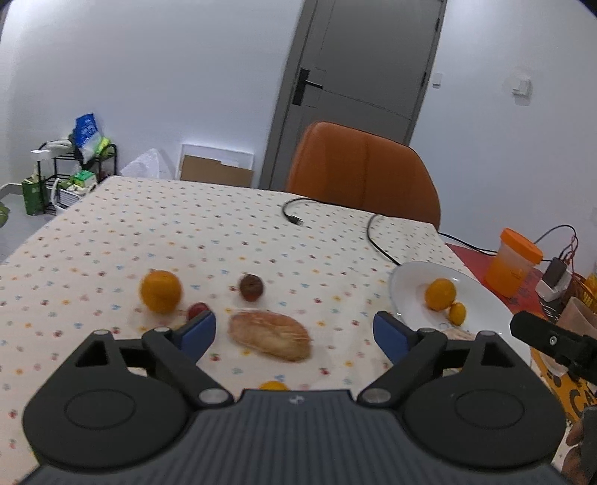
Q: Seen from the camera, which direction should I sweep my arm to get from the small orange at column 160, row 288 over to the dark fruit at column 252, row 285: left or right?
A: Right
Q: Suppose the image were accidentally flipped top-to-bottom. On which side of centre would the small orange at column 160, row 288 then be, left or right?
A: Left
